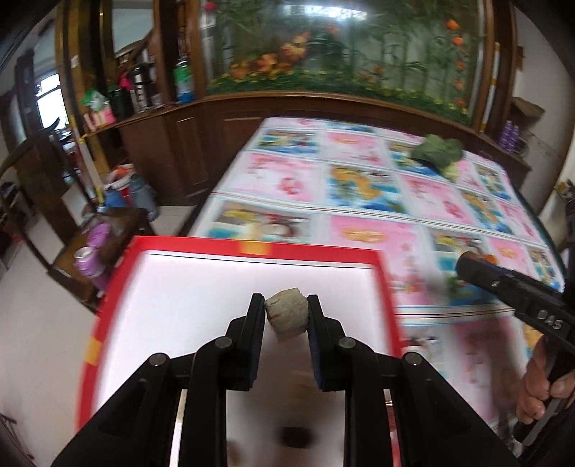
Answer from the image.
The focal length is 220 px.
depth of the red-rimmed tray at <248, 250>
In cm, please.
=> About 21.3 centimeters.
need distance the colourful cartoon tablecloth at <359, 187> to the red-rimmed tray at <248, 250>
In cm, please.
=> About 22.0 centimeters apart.
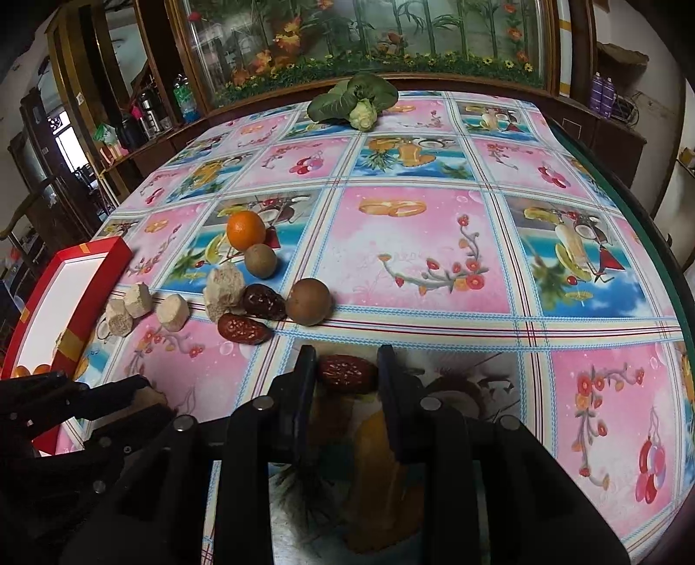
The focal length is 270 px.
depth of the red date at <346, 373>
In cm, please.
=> About 11.0 centimeters.
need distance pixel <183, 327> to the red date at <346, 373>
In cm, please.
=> About 12.7 centimeters apart.
